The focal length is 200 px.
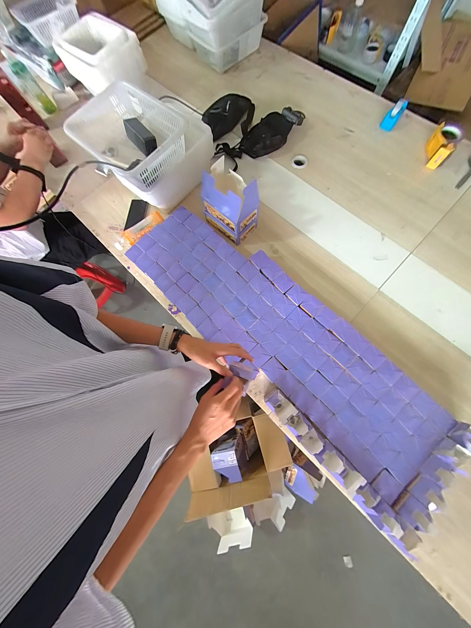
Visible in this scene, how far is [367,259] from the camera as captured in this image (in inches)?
30.47

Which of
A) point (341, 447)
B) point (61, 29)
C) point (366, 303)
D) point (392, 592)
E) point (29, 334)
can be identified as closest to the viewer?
point (29, 334)

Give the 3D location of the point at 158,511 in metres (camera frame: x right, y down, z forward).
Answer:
(-0.130, 0.333, 0.338)

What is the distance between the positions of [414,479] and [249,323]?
629 mm

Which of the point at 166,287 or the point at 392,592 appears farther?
the point at 392,592

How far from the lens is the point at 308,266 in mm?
781

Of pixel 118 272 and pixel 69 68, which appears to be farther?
pixel 118 272

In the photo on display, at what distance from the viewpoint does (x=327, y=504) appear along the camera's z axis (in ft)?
3.944

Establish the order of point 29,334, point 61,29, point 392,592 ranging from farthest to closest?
point 392,592 → point 61,29 → point 29,334

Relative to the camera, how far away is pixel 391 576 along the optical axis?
1.116m

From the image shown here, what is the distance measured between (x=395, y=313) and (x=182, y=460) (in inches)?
31.43

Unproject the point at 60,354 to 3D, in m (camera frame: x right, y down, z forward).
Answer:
(-0.245, 0.056, 0.281)

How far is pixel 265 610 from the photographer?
1163 mm

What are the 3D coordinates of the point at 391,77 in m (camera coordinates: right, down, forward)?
(0.983, -1.492, 1.267)

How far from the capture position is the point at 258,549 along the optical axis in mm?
1213

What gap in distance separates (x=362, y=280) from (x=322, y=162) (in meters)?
0.574

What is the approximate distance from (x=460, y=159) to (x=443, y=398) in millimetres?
976

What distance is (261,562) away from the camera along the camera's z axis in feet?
3.919

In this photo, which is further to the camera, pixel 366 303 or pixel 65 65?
pixel 65 65

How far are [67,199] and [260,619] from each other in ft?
8.144

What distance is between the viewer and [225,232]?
0.804 meters

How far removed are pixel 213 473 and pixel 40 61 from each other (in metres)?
2.184

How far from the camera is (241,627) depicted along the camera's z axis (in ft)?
3.788
